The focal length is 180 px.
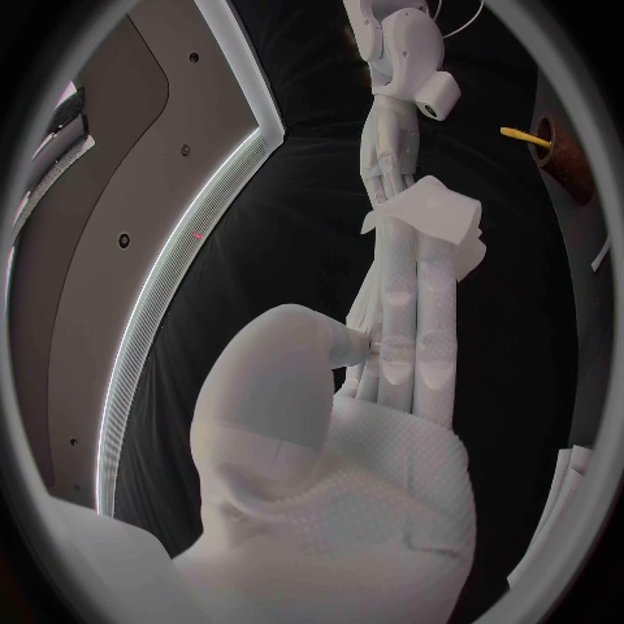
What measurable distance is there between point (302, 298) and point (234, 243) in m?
0.59

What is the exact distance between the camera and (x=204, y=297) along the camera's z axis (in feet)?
2.93

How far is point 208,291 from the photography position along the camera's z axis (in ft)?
2.94

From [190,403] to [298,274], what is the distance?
711 mm

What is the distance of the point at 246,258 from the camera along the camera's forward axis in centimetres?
86.7

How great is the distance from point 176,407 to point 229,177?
4.167 ft

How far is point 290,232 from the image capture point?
31.99 inches

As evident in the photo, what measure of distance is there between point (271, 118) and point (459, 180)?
4.705 ft

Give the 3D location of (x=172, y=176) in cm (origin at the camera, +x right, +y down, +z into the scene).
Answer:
(-90.0, -69.7, 77.7)

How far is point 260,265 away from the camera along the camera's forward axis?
2.642 feet

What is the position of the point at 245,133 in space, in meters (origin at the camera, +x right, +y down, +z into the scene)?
(-0.533, -1.110, 1.030)

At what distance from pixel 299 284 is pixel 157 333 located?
113.9cm

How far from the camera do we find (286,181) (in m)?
1.00

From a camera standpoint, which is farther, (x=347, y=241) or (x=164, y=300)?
(x=164, y=300)

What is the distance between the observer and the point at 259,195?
1059 millimetres

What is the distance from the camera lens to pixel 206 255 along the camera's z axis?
3.427 feet

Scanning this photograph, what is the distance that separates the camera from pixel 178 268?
100.8 cm

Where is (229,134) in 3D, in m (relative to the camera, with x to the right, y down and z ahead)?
(-0.619, -1.045, 0.951)

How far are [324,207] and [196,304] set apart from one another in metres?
0.83

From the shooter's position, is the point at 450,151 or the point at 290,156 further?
the point at 290,156
